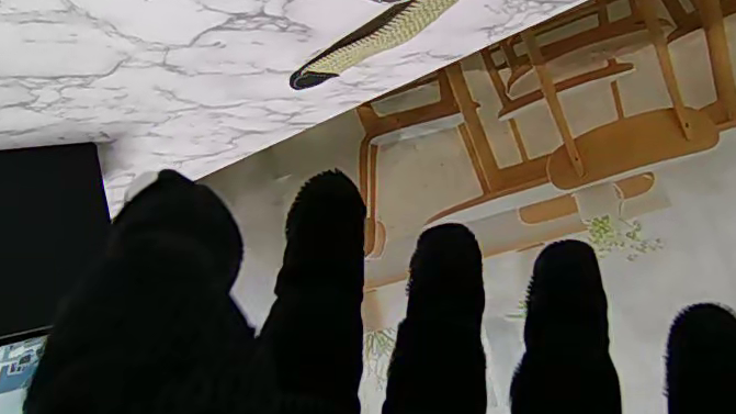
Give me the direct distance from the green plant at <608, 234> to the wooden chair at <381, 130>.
30.4 cm
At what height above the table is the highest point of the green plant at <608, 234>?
21.0 cm
